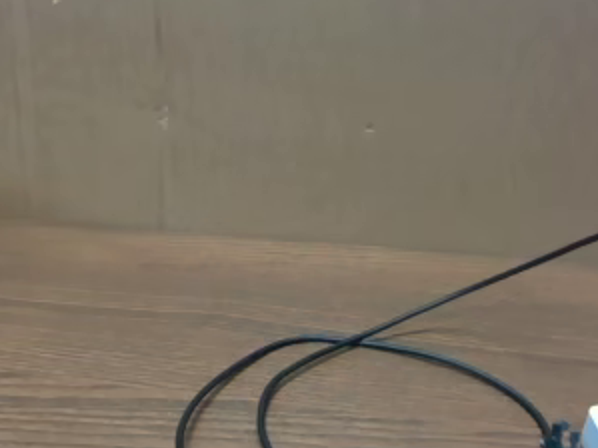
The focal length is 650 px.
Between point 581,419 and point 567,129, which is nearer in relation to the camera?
point 581,419

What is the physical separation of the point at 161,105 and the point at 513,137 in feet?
1.053

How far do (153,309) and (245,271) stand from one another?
10.0cm

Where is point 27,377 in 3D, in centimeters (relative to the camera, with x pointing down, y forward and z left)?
(10.3, 41.8, 18.4)

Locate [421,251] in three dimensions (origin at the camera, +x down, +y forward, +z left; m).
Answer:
(0.026, 0.639, -0.115)

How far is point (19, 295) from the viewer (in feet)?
1.700

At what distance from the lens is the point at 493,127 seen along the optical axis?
598mm

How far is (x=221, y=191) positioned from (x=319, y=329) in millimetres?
203

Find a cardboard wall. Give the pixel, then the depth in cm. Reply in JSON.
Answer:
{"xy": [395, 53], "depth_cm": 58.1}

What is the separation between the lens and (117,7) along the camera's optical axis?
0.583 meters

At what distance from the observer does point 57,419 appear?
37.9cm

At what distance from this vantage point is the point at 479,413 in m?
0.415

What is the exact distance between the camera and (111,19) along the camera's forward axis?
1.926 ft

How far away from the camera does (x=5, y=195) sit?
2.151 feet

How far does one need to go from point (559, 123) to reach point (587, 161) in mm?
44

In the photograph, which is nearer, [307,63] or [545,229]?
[307,63]

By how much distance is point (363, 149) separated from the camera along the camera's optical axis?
61.2 cm

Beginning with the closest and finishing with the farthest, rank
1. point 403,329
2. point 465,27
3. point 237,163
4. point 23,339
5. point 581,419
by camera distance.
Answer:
point 581,419, point 23,339, point 403,329, point 465,27, point 237,163
